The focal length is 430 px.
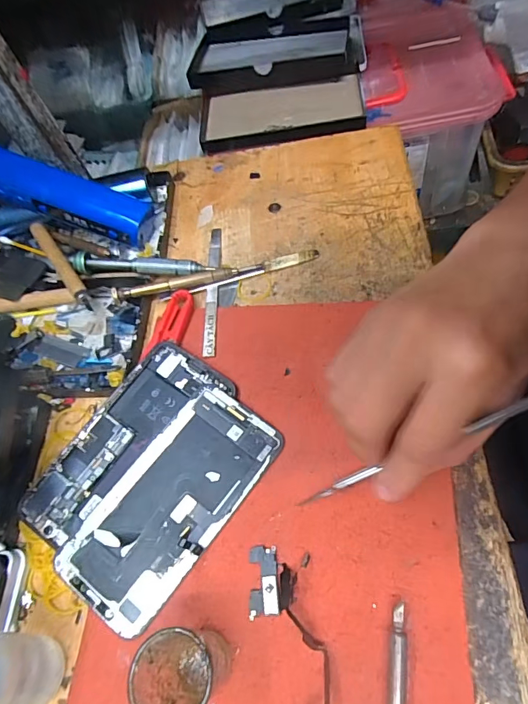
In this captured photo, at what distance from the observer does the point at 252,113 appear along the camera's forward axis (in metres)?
0.505

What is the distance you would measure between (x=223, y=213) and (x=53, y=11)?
60.0 cm

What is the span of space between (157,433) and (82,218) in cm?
19.0

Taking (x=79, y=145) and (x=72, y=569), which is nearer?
(x=72, y=569)

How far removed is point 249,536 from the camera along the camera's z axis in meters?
0.244

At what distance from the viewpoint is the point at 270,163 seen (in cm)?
40.3

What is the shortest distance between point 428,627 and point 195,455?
0.516 feet

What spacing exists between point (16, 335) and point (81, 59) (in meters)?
0.583

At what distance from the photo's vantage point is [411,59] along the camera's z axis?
492mm

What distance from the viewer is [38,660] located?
0.667 ft

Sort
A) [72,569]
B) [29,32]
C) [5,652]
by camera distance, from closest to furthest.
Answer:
[5,652]
[72,569]
[29,32]

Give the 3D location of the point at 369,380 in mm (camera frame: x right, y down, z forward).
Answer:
(49, 14, 198)

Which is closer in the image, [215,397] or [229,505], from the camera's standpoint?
[229,505]

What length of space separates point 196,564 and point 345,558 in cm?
8.5

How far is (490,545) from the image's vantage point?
222 mm

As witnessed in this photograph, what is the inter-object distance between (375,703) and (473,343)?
0.576ft

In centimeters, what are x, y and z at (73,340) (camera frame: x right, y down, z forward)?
(-14.6, -0.8, 34.1)

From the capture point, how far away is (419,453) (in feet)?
0.636

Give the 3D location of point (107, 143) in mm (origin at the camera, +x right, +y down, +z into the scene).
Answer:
(-230, -307, 669)

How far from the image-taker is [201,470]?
0.262 meters

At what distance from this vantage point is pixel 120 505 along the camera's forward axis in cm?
25.7

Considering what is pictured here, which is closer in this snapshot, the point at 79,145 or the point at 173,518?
the point at 173,518

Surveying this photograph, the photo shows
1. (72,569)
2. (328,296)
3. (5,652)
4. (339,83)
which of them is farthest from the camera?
(339,83)
